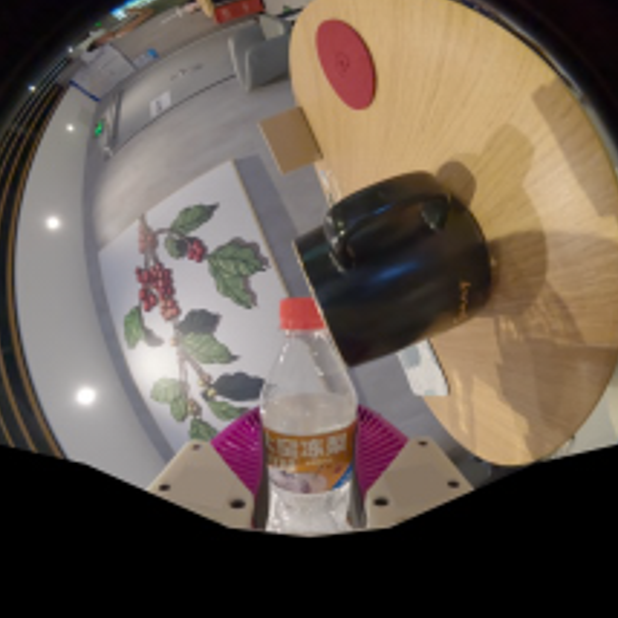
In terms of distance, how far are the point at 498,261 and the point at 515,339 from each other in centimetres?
4.9

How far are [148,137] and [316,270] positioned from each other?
2222 mm

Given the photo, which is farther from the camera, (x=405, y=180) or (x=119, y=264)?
(x=119, y=264)

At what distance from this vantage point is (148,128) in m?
1.32

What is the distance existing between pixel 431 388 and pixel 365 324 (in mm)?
278

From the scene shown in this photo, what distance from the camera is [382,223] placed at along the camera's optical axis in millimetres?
116

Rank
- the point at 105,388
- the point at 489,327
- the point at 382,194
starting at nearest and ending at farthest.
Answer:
the point at 382,194 → the point at 489,327 → the point at 105,388

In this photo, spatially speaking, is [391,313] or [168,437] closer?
[391,313]

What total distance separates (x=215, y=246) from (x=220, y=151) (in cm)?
65.6

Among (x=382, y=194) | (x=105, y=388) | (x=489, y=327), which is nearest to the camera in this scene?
(x=382, y=194)

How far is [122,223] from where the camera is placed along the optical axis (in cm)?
134.7

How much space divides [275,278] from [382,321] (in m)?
1.20

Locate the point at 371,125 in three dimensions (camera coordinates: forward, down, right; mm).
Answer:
(176, -164, 55)

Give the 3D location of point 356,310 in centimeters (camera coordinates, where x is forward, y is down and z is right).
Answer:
(12.0, 0.1, 2.3)

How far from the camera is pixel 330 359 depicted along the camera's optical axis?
0.13 metres

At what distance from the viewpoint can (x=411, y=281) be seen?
0.378 ft

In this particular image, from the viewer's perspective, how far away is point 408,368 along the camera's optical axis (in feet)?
1.41

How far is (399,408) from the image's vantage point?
1.34 metres

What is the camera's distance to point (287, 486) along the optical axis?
0.397ft

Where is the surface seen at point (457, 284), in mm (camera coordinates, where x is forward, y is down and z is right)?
(116, -13, 78)

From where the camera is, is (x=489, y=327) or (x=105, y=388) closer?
(x=489, y=327)

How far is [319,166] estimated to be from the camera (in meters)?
0.45

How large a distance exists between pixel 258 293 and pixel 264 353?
1.049ft
